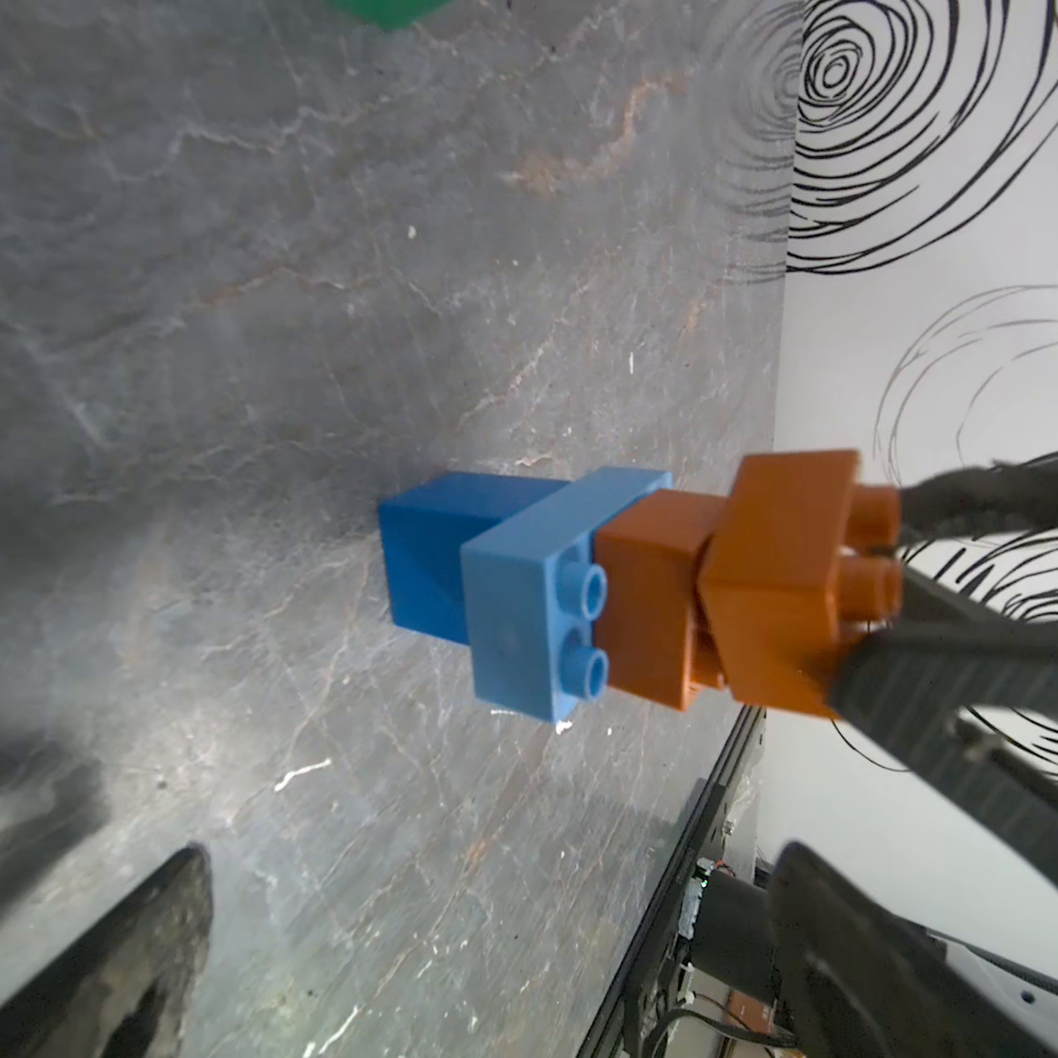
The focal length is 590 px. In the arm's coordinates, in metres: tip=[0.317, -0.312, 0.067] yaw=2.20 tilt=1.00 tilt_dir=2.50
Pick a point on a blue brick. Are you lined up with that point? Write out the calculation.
Blue brick: at (535, 585)
Spot straight below the gripper: (262, 753)
Error right in the image ≈ 0.019 m
Error up in the image ≈ 0.039 m
Image right, in the arm's axes = (cos(yaw), sin(yaw)) = (cos(2.20), sin(2.20)) = (-0.589, 0.808)
Image up, in the arm's axes = (-sin(yaw), cos(yaw)) = (-0.808, -0.589)
Move = error right × image right + error up × image up = 0.019 × (-0.589, 0.808) + 0.039 × (-0.808, -0.589) = (-0.043, -0.008) m
Goal = tip + move = (0.317, -0.312) + (-0.043, -0.008) = (0.274, -0.320) m
Distance to move = √((-0.043)² + (-0.008)²) = 0.044 m
Lined up (within 0.02 m)? 0.044 ≥ 0.02, so no
